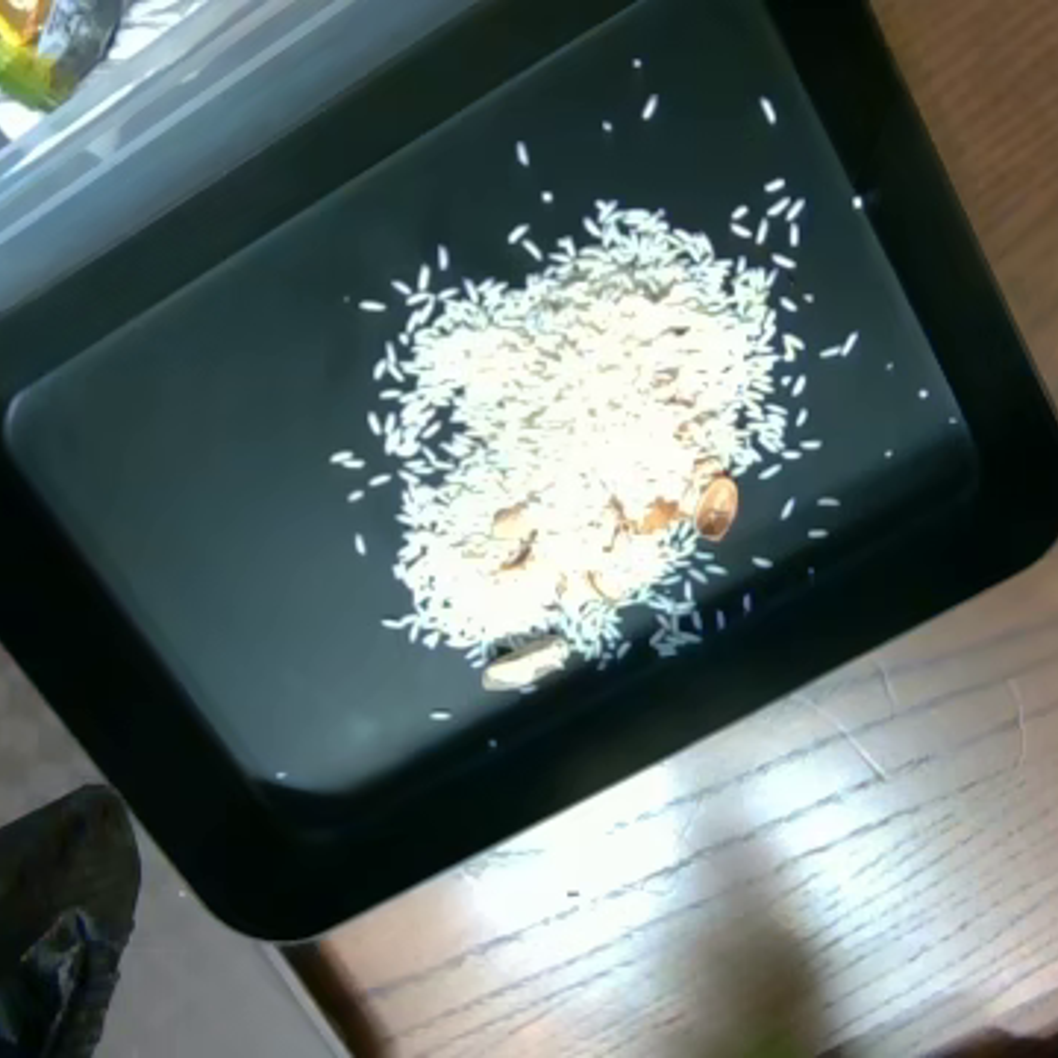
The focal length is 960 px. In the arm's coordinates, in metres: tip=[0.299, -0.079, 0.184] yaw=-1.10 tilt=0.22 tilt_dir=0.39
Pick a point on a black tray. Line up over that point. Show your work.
Black tray: at (116, 483)
Spot straight below the gripper: (585, 510)
Offset right in the picture ≈ -0.139 m
Offset up in the picture ≈ 0.007 m
Picture right, in the arm's axes = (cos(yaw), sin(yaw)) = (cos(-1.10), sin(-1.10)) = (0.454, -0.891)
Picture up, in the arm's axes = (-sin(yaw), cos(yaw)) = (0.891, 0.454)
Move = offset right × picture right + offset up × picture up = -0.139 × (0.454, -0.891) + 0.007 × (0.891, 0.454) = (-0.057, 0.127) m
New position = tip + move = (0.299, -0.079) + (-0.057, 0.127) = (0.242, 0.048) m
Length of the move = √((-0.057)² + 0.127²) = 0.139 m
Lined up before moving (within 0.02 m)? 0.139 ≥ 0.02, so no
